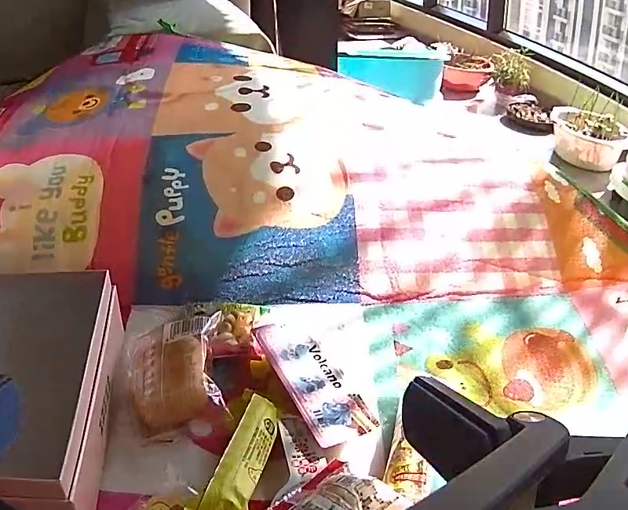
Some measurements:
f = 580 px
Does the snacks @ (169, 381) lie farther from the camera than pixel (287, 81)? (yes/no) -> no
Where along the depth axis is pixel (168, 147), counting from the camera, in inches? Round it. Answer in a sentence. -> The z-distance from the camera to pixel (168, 147) is 23 in.
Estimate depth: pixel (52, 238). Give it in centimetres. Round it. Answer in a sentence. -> Pixel (52, 238) appears at a camera distance of 51 cm.
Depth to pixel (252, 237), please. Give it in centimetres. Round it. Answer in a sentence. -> Pixel (252, 237) lies at roughly 53 cm from the camera.
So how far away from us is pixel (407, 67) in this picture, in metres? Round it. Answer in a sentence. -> Looking through the camera, pixel (407, 67) is about 1.61 m away.
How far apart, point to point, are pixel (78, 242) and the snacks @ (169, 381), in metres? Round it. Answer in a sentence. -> The 3D distance between pixel (78, 242) and the snacks @ (169, 381) comes to 0.20 m.
